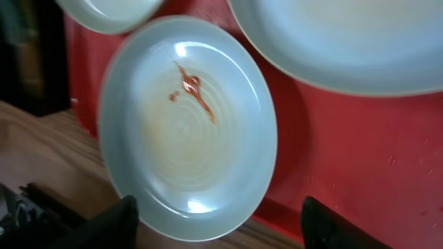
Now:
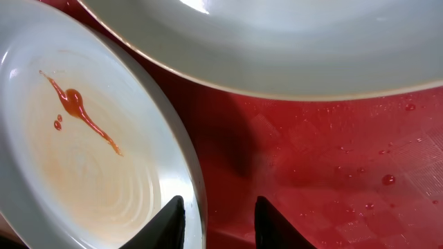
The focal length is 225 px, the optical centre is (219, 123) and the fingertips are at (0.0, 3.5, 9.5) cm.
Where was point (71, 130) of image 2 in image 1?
[182, 102]
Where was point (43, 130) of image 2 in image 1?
[158, 98]
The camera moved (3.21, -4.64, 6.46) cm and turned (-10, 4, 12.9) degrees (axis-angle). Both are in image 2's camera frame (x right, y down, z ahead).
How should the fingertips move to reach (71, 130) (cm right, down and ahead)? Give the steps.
Same point in image 1: (182, 102)
Lens distortion: small
Without the rotation = (182, 102) rotated by (10, -4, -12.9) degrees = (156, 72)
Shift in x = 156 − 71 = 85 px
Pixels from centre = 156 − 219 = -63 px
Depth = (focal length × move right − pixels from centre × move ahead) ÷ shift = (225 × 3.21 − (-63) × 6.46) ÷ 85 = (722.25 − (-406.98)) ÷ 85 = 1129.23 ÷ 85 = 13.3 cm
Right of the camera = (x − centre x) × depth ÷ focal length = (71 − 219) × 13.3 ÷ 225 = -8.7 cm
Down from the camera = (y − centre y) × depth ÷ focal length = (130 − 123) × 13.3 ÷ 225 = 0.4 cm
From the fingertips = (right, down, depth) − fingertips = (-8.7, 0.4, 13.3) − (0.0, 3.5, 9.5) = (-8.7, -3.1, 3.8) cm
Between the fingers? no
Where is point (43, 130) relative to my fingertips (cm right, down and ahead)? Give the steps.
Same point in image 1: (158, 98)
Lens distortion: small
Without the rotation = (158, 98) rotated by (10, -4, -12.9) degrees = (130, 73)
Shift in x = 130 − 43 = 87 px
Pixels from centre = 130 − 219 = -89 px
Depth = (focal length × move right − pixels from centre × move ahead) ÷ shift = (225 × 3.21 − (-89) × 6.46) ÷ 87 = (722.25 − (-574.94)) ÷ 87 = 1297.19 ÷ 87 = 14.9 cm
Right of the camera = (x − centre x) × depth ÷ focal length = (43 − 219) × 14.9 ÷ 225 = -11.7 cm
Down from the camera = (y − centre y) × depth ÷ focal length = (130 − 123) × 14.9 ÷ 225 = 0.5 cm
From the fingertips = (right, down, depth) − fingertips = (-11.7, 0.5, 14.9) − (0.0, 3.5, 9.5) = (-11.7, -3.0, 5.4) cm
Between the fingers? no
